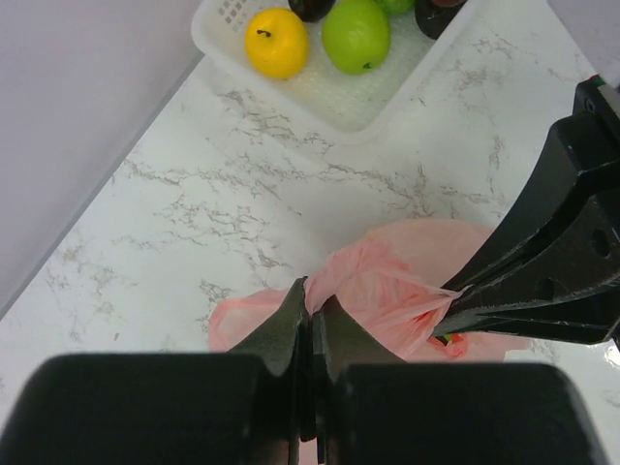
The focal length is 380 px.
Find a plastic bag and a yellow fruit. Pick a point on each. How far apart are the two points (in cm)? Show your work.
Plastic bag: at (405, 305), depth ≈ 17.2 cm
Yellow fruit: at (276, 36), depth ≈ 44.1 cm
Gap across the image ≈ 27.7 cm
Depth gap = 44.1 − 17.2 = 26.9 cm
Distance = √(gap across the image² + depth gap²) = √(27.7² + 26.9²) = 38.6 cm
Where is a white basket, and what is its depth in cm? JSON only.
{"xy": [345, 107], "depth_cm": 48.5}
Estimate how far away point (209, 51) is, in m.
0.422
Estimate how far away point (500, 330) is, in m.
0.180
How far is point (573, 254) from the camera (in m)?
0.116
